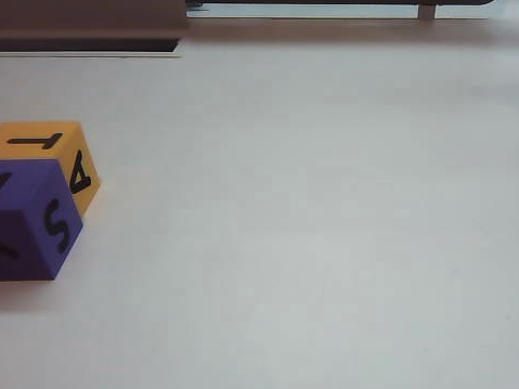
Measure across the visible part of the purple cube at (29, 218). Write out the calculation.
Actual size ≈ 6.9 cm
Edges: (29, 160), (29, 280)
Apparent size = 280 - 160 = 120 px
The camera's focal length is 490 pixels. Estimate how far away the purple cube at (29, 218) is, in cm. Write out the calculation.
Distance from the camera = focal length · actual size / apparent size = 490 · 6.9 / 120 = 28.2 cm
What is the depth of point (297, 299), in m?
0.276
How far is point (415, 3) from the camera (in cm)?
67.5
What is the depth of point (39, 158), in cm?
29.3
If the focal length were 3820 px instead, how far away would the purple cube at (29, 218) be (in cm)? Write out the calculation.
Distance from the camera = focal length · actual size / apparent size = 3820 · 6.9 / 120 = 219.7 cm
